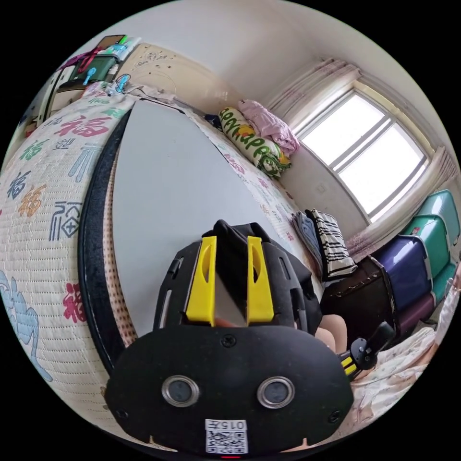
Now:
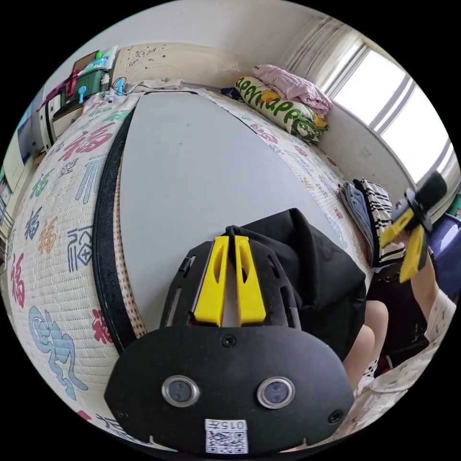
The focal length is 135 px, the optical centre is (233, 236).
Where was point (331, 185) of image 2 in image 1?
[285, 213]
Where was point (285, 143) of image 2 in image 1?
[250, 175]
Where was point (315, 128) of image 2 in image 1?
[279, 165]
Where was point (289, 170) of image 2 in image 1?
[251, 197]
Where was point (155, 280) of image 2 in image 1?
[140, 259]
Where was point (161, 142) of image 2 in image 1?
[152, 151]
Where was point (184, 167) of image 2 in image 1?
[170, 177]
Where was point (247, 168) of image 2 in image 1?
[218, 189]
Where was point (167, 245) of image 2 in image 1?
[152, 233]
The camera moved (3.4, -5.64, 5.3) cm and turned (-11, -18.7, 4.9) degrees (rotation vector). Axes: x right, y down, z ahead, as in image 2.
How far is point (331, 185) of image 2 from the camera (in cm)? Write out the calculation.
In image 1: (285, 213)
Lens distortion: too large to triangulate
Depth ≈ 69.3 cm
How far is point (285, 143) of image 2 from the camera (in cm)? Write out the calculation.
In image 1: (250, 175)
Lens distortion: too large to triangulate
Depth ≈ 71.1 cm
